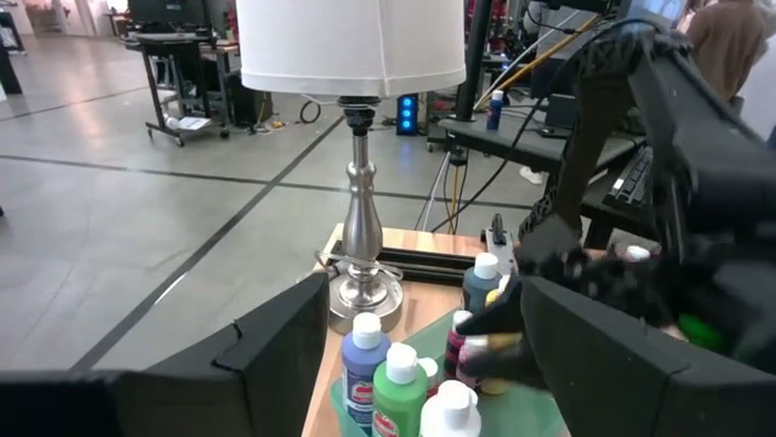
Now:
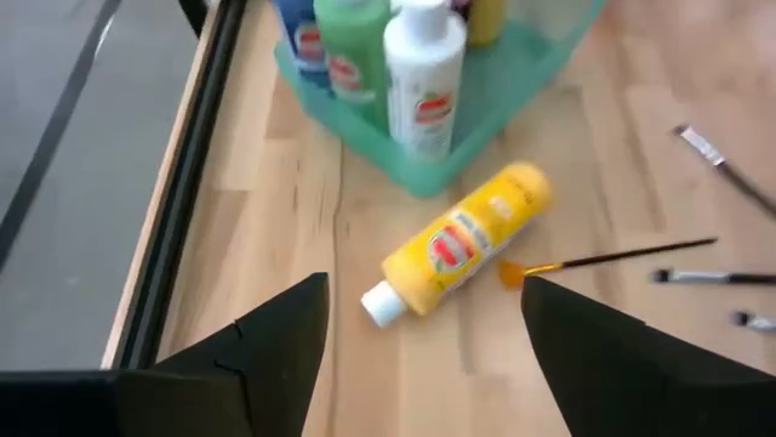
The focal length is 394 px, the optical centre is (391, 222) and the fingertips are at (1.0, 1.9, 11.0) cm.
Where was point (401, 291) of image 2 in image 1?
out of view
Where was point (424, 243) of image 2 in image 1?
out of view
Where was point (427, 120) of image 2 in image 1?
out of view
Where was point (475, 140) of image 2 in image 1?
out of view
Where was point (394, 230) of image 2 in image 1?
out of view
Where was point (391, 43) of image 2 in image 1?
[426, 422]
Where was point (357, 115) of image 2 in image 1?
out of view
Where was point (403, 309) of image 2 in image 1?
out of view
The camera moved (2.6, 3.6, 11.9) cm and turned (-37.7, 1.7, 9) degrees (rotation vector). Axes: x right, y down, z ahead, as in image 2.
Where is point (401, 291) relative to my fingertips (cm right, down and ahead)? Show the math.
In image 1: out of view, so can't triangulate
Estimated depth ≈ 27.2 cm
Right of the camera = (x - centre x) · depth / focal length = (401 - 391) · 27.2 / 394 = 0.7 cm
Down from the camera = (y - centre y) · depth / focal length = (291 - 222) · 27.2 / 394 = 4.8 cm
From the fingertips = (right, down, depth) - fingertips = (0.7, 4.8, 27.2) - (1.0, 1.9, 11.0) = (-0.3, 2.9, 16.2) cm
Between the fingers? no
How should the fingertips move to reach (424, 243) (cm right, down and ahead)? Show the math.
In image 1: out of view, so can't triangulate
Estimated depth ≈ 27.5 cm
Right of the camera = (x - centre x) · depth / focal length = (424 - 391) · 27.5 / 394 = 2.3 cm
Down from the camera = (y - centre y) · depth / focal length = (243 - 222) · 27.5 / 394 = 1.5 cm
From the fingertips = (right, down, depth) - fingertips = (2.3, 1.5, 27.5) - (1.0, 1.9, 11.0) = (1.3, -0.4, 16.5) cm
Between the fingers? no
